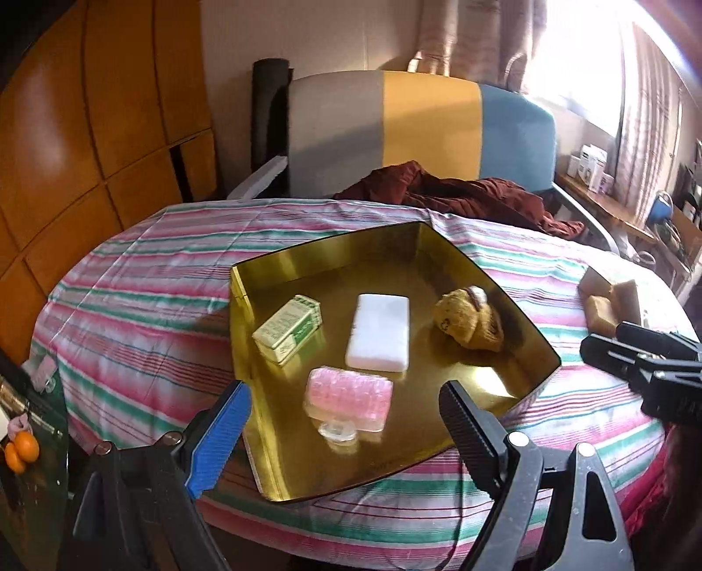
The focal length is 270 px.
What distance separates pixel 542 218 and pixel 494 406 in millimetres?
632

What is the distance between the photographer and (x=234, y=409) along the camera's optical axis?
92mm

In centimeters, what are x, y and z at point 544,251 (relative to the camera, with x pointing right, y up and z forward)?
(39.7, 11.1, 42.2)

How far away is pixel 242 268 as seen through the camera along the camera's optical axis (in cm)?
32.2

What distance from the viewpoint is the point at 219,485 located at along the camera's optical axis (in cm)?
18.0

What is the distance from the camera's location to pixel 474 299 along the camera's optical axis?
0.255 meters

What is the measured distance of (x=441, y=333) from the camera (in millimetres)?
289

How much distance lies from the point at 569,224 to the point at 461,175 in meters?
0.457

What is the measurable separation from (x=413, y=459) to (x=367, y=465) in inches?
1.55

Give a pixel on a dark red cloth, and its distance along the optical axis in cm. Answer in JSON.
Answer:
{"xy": [461, 193], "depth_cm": 59.0}

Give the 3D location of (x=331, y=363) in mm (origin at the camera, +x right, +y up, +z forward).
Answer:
(-14, -58, 270)

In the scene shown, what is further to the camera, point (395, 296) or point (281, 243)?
point (281, 243)

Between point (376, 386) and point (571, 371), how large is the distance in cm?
25.4

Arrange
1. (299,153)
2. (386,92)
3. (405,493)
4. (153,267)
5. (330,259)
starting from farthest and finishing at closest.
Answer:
(299,153) → (386,92) → (153,267) → (330,259) → (405,493)

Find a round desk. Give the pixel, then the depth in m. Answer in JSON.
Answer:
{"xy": [131, 281], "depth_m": 0.396}

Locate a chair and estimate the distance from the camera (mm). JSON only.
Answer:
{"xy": [429, 123], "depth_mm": 795}

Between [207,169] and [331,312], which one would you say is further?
[207,169]

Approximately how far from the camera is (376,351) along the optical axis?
25.0cm

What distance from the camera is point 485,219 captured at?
1.850 ft

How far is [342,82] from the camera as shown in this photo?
30.20 inches

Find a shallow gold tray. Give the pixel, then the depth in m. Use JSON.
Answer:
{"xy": [325, 250], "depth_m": 0.352}
